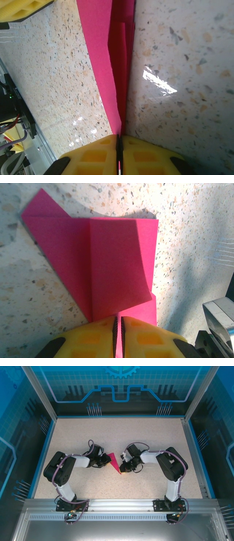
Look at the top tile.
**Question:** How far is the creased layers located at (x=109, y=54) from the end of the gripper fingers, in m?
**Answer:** Roughly 0.056 meters.

